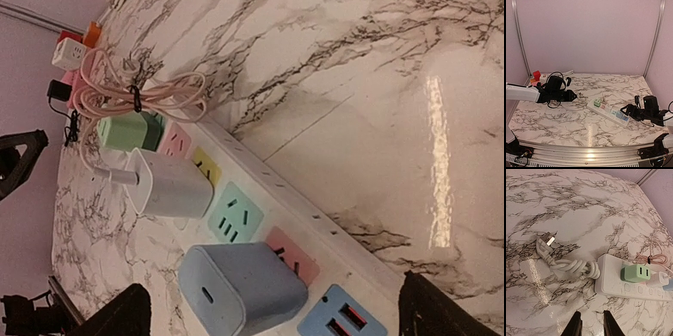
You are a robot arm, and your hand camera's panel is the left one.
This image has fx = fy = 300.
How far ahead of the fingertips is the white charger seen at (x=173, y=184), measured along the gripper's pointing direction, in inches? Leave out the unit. 2.9
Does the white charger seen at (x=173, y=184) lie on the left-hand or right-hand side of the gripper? left
